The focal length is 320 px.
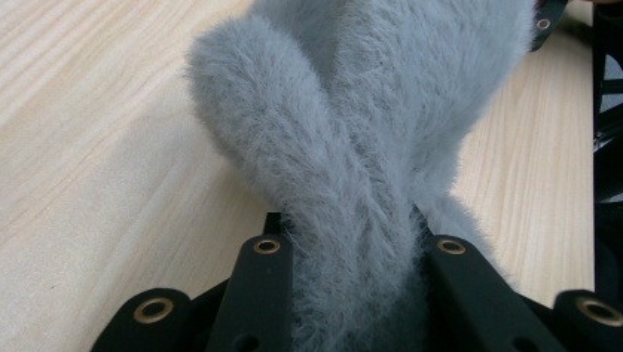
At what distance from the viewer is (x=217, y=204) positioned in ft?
0.447

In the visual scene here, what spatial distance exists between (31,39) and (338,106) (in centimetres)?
14.3

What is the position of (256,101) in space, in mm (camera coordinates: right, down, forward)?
(-14, -19, 82)

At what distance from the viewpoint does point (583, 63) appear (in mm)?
256

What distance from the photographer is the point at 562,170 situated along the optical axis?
20.8cm

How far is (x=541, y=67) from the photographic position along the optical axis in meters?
0.238

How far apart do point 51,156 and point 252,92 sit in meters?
0.096

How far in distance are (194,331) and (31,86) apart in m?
0.133

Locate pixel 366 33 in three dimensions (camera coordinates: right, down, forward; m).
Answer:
(0.014, -0.037, 0.083)

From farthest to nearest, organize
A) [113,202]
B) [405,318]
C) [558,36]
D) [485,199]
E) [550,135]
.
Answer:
[558,36] → [550,135] → [485,199] → [113,202] → [405,318]

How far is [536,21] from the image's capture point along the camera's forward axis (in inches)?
6.14

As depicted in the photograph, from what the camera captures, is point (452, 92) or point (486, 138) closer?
point (452, 92)

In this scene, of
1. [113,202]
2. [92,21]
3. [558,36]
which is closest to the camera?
[113,202]

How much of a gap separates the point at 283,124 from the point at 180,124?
81 millimetres

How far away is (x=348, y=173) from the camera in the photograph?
80 millimetres

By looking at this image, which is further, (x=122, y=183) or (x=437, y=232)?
(x=122, y=183)

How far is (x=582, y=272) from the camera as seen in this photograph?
0.608 ft

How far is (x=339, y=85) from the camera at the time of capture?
0.084 metres

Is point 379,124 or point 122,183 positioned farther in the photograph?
point 122,183

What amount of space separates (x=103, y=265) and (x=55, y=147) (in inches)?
2.00

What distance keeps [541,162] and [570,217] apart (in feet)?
0.121

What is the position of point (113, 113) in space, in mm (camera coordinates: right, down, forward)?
(-84, -27, 137)

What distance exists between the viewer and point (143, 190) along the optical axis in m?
0.129
